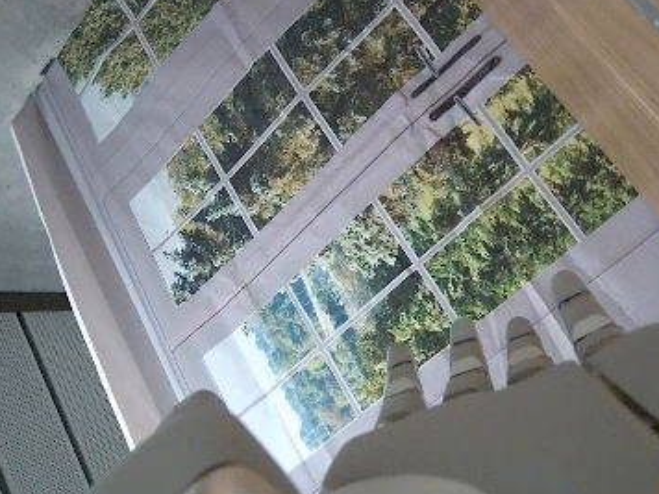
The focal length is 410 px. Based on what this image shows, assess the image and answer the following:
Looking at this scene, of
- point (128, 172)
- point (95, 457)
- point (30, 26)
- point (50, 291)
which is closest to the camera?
point (128, 172)

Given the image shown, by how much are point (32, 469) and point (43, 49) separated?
1.034m

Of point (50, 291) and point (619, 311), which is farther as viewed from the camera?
point (50, 291)

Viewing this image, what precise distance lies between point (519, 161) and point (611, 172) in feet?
0.394

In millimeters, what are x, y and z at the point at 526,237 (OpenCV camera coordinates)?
(274, -13, 537)

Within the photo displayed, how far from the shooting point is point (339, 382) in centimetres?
63.2

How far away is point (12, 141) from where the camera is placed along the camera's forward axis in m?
1.221

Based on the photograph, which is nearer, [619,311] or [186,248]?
[619,311]

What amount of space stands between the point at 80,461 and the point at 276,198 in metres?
1.152

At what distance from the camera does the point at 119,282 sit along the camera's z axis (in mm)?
874

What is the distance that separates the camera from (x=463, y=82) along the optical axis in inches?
23.89

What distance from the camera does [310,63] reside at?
28.96 inches

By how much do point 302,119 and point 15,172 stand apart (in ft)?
3.175

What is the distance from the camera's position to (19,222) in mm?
1435

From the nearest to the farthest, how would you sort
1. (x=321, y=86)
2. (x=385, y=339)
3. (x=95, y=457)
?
(x=385, y=339) < (x=321, y=86) < (x=95, y=457)

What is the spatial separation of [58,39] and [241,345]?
31.00 inches

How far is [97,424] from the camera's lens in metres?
1.473

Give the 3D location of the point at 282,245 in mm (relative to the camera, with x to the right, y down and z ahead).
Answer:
(-73, 0, 716)

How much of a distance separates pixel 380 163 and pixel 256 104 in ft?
0.863

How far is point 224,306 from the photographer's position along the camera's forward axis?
75.2 centimetres

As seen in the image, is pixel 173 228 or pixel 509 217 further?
pixel 173 228

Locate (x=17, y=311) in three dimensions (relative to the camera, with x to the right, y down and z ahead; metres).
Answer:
(-1.049, 0.218, 1.611)

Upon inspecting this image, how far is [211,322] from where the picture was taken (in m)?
0.760
